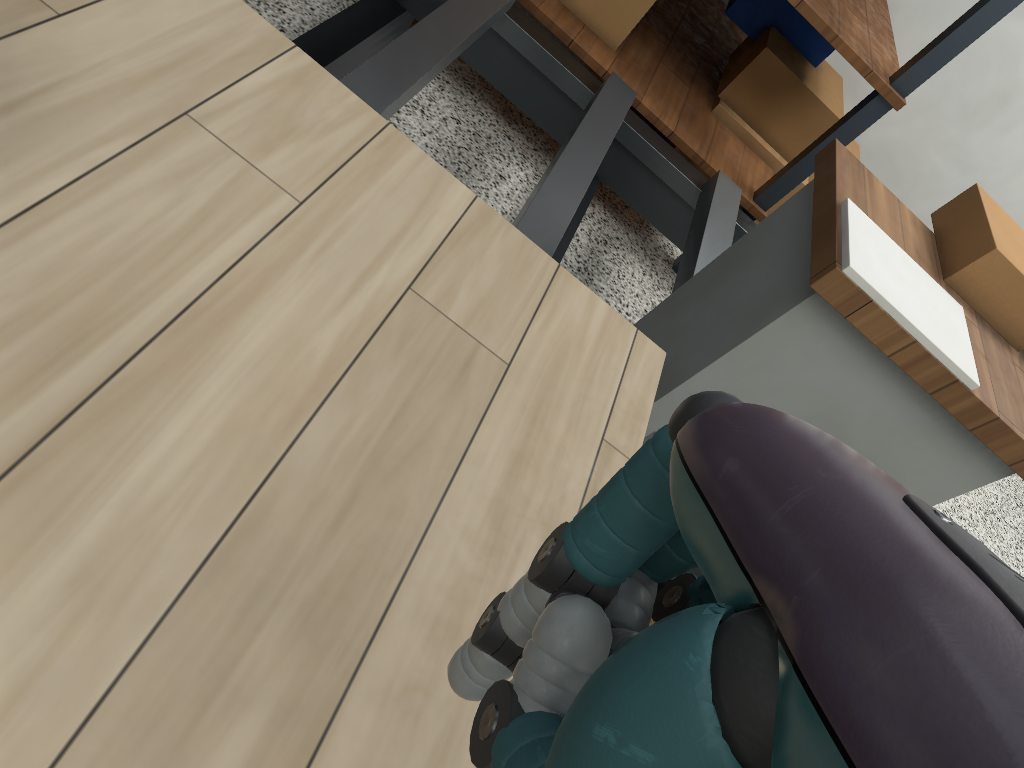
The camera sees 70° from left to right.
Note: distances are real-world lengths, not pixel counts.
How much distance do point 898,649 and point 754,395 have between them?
1.321m

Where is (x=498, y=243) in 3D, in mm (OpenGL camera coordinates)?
(-17, 177, -927)

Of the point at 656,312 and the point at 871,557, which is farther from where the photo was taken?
the point at 656,312

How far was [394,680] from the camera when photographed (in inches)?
22.65

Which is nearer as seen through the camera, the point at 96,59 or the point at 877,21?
the point at 96,59

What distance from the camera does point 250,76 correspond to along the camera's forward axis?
82.2 centimetres

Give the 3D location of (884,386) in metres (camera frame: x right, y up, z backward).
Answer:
(0.626, -0.004, -1.239)

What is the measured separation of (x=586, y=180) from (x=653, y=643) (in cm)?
179.6

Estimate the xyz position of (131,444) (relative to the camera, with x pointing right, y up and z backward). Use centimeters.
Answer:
(-28.4, -4.5, -55.1)

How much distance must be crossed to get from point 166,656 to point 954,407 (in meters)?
1.182

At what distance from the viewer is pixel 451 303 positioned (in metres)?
0.824

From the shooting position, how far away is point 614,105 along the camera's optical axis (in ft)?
6.919

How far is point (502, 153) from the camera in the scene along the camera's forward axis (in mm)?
2420

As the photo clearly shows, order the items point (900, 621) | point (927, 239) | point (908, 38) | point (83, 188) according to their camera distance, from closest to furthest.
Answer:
1. point (900, 621)
2. point (83, 188)
3. point (927, 239)
4. point (908, 38)

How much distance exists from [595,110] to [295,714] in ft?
6.023

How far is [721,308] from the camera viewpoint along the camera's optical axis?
1.445 m

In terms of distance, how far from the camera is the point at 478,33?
1951 mm

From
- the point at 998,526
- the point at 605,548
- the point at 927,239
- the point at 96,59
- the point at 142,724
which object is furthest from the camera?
the point at 998,526

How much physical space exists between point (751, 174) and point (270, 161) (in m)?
2.113

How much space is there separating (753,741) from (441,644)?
1.841 feet

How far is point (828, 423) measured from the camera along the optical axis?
1325mm

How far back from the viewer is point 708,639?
0.309ft

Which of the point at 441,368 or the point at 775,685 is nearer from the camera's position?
the point at 775,685
